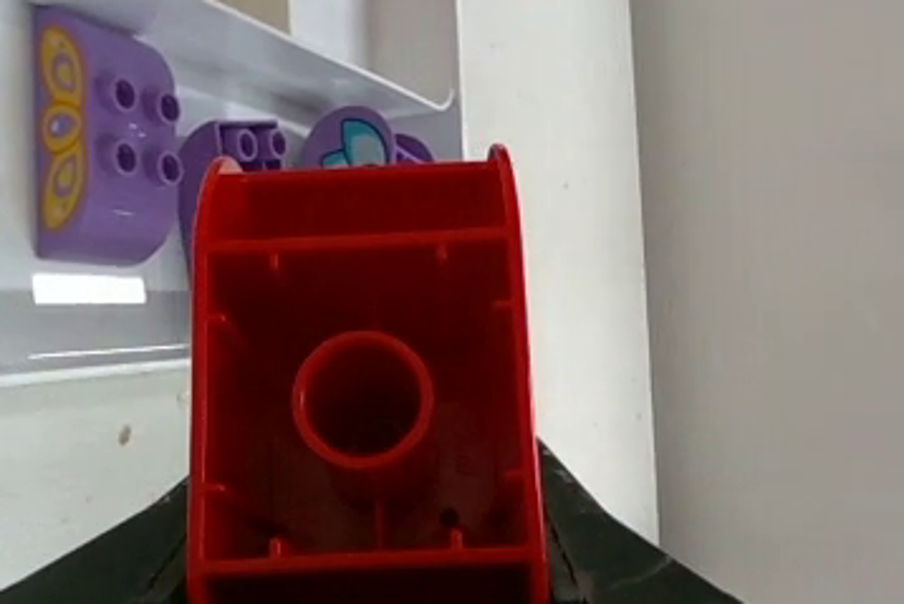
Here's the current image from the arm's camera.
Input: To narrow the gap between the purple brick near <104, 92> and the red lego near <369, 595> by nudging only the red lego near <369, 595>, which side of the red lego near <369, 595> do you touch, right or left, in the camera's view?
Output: right
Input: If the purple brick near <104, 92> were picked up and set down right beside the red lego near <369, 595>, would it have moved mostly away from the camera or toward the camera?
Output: toward the camera
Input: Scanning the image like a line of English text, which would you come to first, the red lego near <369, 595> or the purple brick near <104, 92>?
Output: the purple brick
